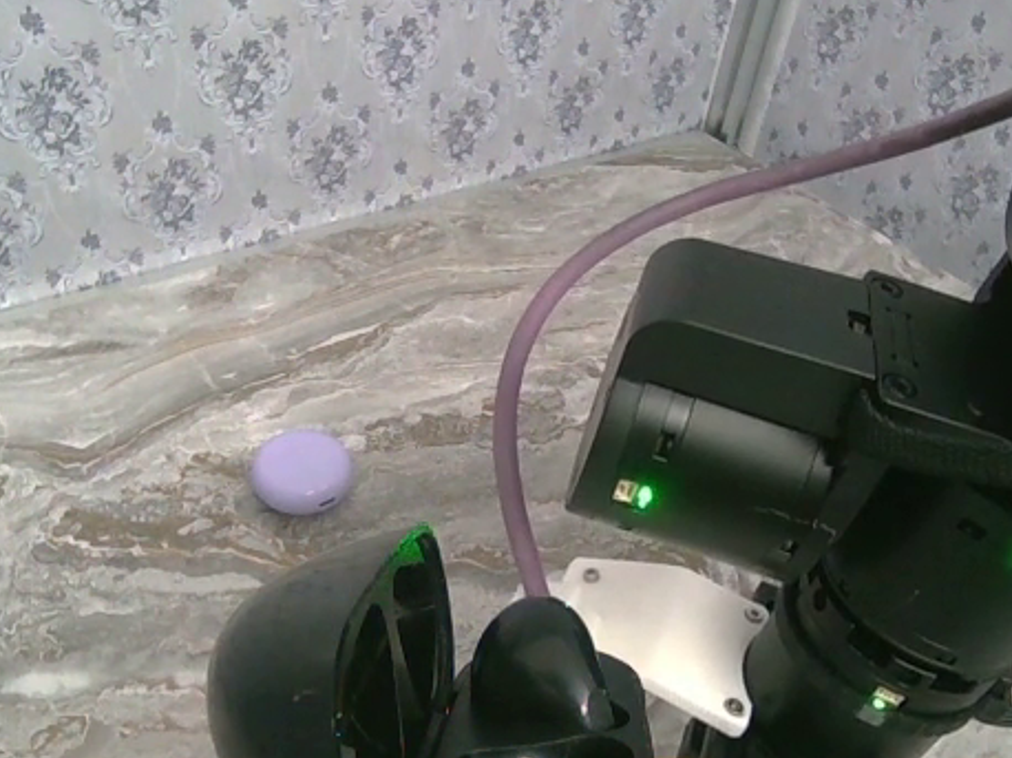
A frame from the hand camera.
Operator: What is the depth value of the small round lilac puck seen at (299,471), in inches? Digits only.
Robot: 16.8
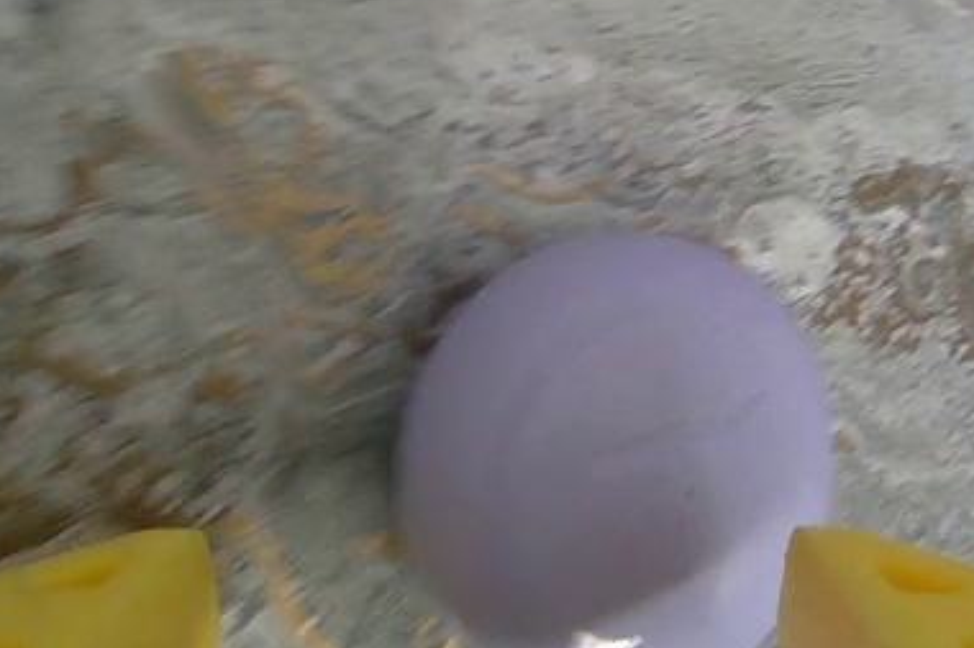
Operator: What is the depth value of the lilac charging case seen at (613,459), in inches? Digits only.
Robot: 3.9
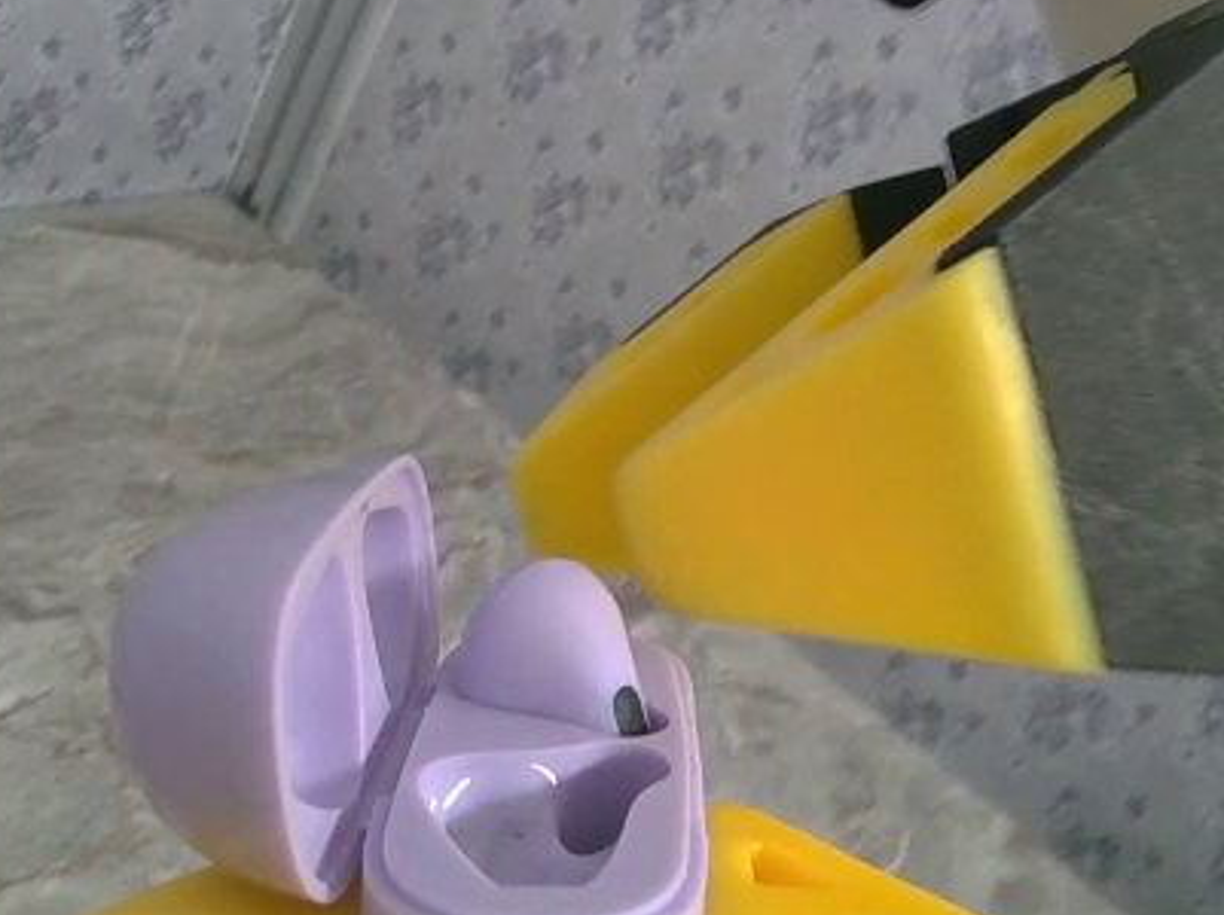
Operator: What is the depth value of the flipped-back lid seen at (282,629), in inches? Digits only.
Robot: 2.6
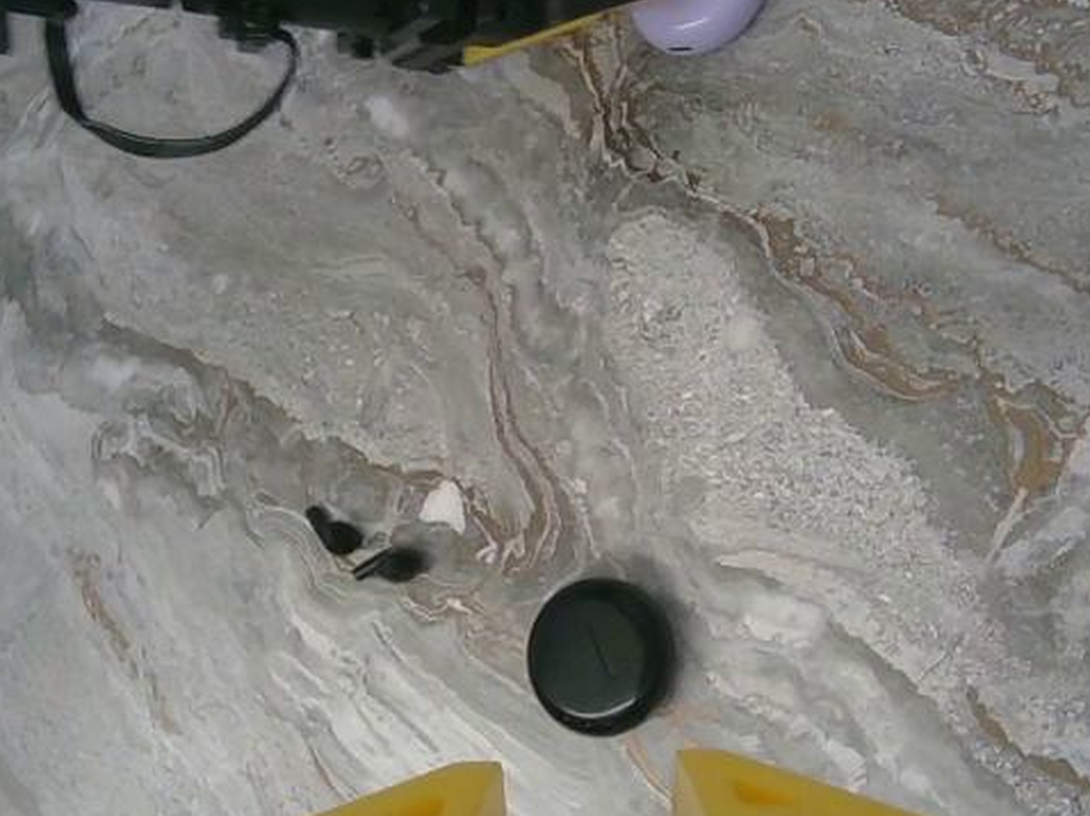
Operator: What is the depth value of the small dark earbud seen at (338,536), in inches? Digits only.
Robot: 13.6
